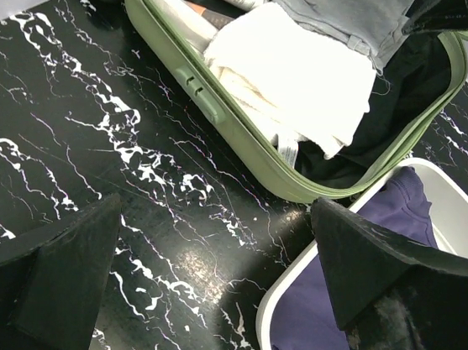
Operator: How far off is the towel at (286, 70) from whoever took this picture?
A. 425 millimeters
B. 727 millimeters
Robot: A
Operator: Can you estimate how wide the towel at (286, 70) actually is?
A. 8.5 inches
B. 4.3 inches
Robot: A
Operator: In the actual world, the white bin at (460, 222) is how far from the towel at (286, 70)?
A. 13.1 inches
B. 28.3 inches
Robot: A
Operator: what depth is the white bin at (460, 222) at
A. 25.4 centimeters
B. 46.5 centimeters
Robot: B
